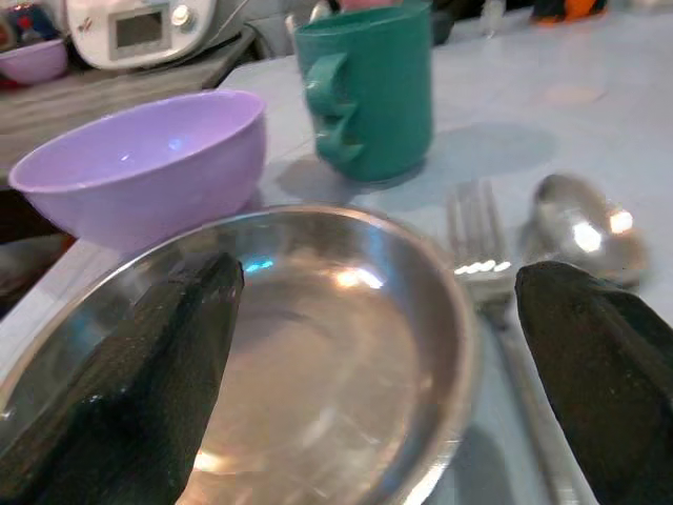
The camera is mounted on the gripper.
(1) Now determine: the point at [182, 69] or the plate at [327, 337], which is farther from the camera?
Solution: point at [182, 69]
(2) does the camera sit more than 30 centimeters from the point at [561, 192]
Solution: no
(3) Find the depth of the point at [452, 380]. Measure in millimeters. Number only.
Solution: 125
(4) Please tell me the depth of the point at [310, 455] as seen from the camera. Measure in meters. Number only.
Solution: 0.136
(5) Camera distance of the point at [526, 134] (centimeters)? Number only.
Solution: 30.5
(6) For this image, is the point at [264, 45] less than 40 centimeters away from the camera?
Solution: no
